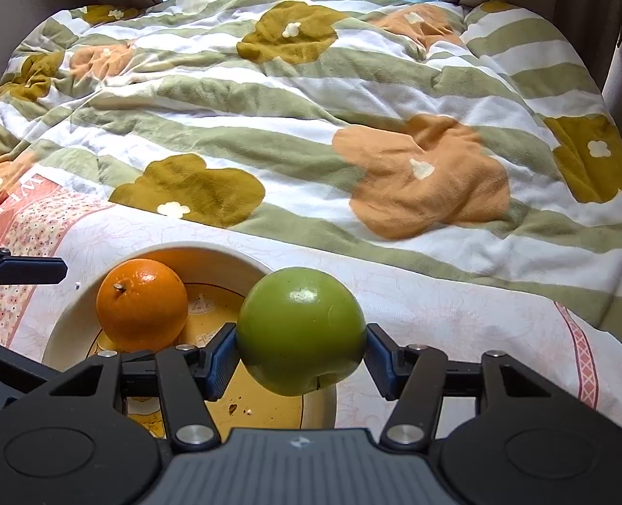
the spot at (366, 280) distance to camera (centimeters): 25
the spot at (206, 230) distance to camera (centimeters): 31
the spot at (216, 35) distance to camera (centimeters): 78
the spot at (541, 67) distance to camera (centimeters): 60
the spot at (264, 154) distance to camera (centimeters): 55
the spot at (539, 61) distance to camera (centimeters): 60
